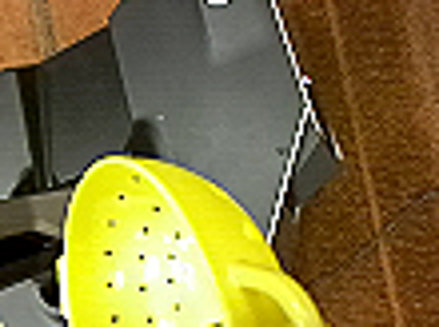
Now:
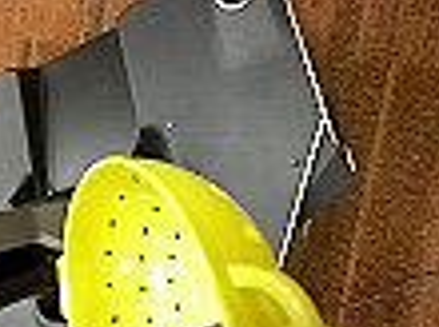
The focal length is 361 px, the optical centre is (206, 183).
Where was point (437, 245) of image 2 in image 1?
[436, 121]
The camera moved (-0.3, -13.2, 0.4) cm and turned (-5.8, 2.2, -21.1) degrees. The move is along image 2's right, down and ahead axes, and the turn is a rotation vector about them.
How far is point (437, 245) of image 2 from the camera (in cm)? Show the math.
Match in image 1: (436, 121)
Lens distortion: small
With the camera's turn undone = (436, 121) rotated by (5.8, -2.2, 21.1) degrees = (433, 170)
Disparity in y = 170 - 245 = -75 px
Pixels from centre = 170 - 183 = -13 px
Depth = (focal length × move down - pixels from centre × move ahead) / disparity = (361 × (-13.2) - (-13) × 0.4) / (-75) = (-4765.2 - (-5.2)) / (-75) = -4760 / (-75) = 63.5 cm
